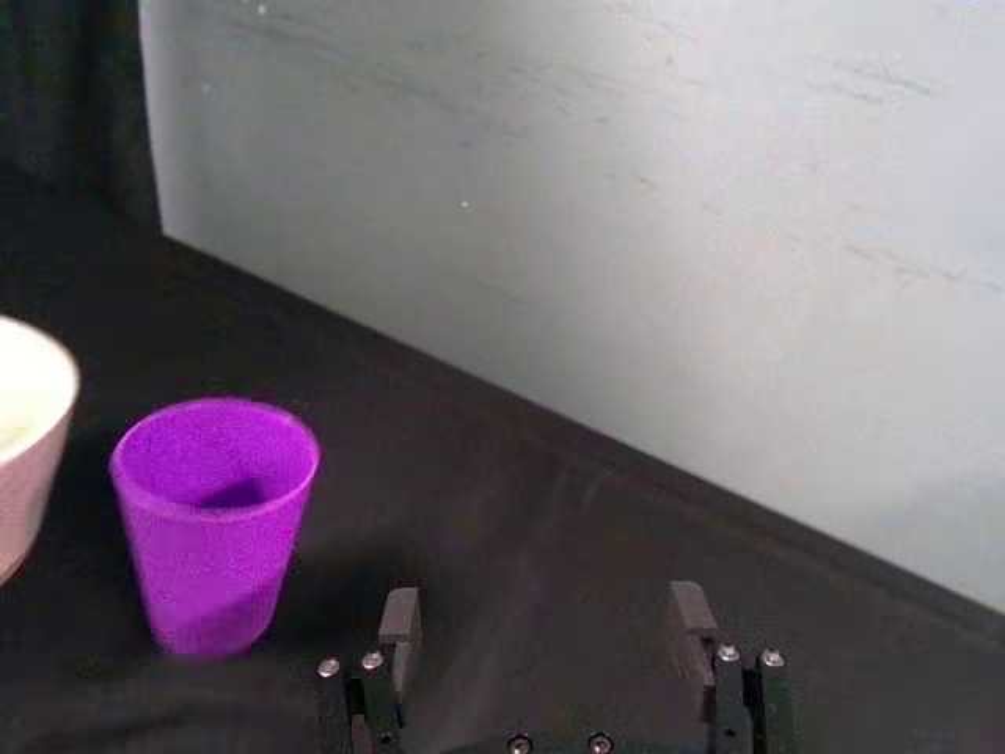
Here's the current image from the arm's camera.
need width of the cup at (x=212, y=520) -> 5.8 cm
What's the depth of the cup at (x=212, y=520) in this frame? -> 18.4 cm
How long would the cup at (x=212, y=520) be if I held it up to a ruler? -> 9.6 cm
